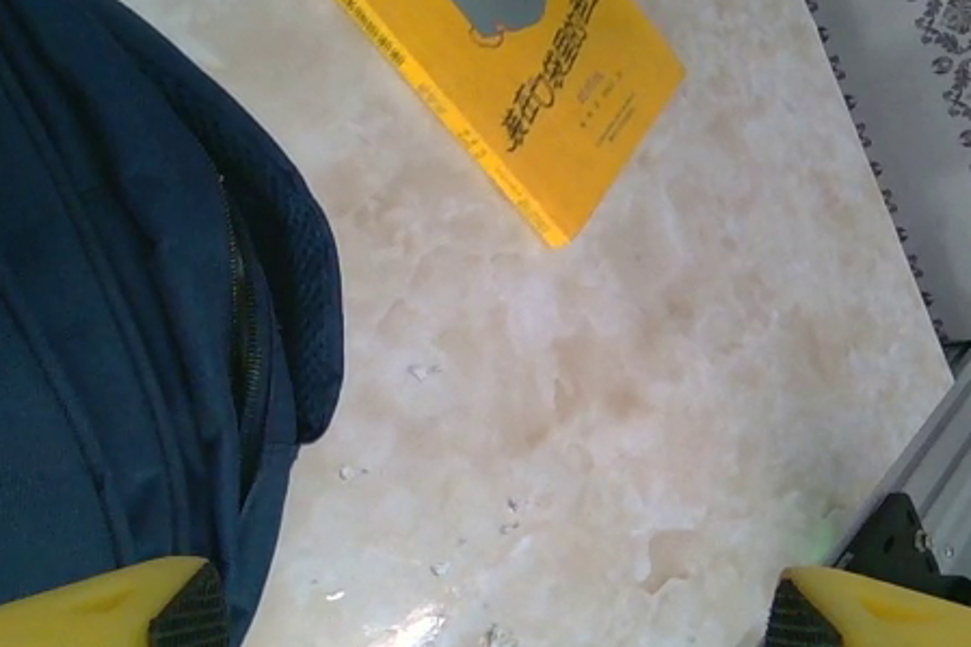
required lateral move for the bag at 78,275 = left
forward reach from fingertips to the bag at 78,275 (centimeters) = 11.6
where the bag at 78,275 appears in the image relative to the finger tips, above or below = above
